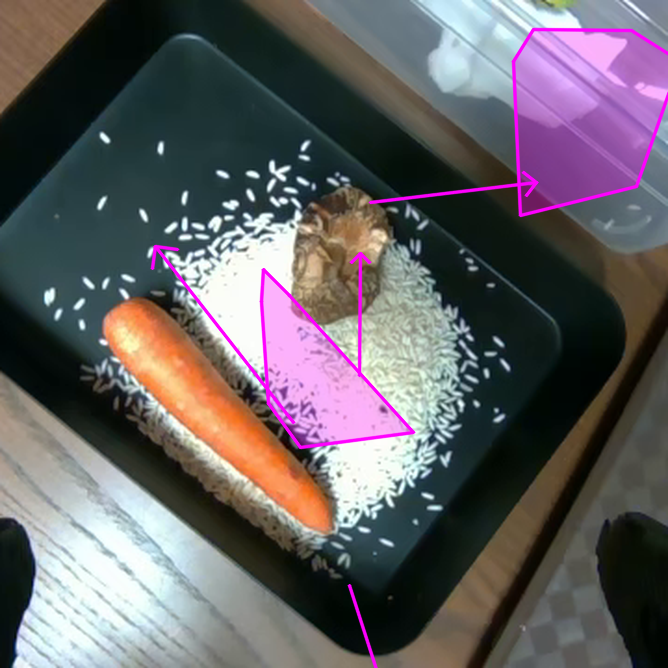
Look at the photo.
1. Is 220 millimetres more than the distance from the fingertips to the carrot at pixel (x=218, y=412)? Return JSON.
{"result": true}
